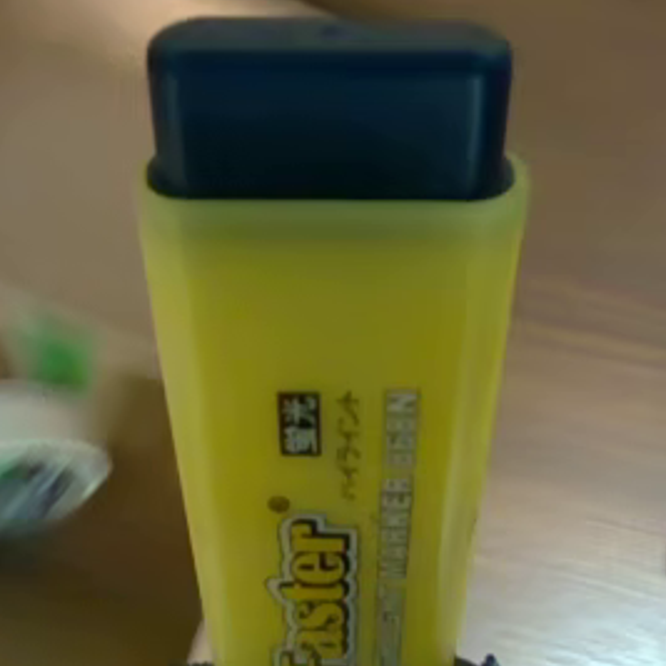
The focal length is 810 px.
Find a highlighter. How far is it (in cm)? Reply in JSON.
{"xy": [333, 213], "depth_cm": 5.4}
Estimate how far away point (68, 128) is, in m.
0.296
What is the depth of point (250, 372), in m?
0.060
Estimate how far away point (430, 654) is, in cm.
7.9
